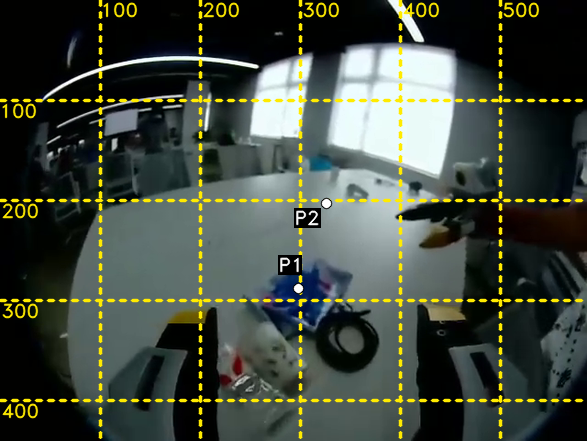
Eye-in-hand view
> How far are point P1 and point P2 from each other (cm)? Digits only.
57.3
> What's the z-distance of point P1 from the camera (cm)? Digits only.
35.4
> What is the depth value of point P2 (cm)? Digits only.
87.5
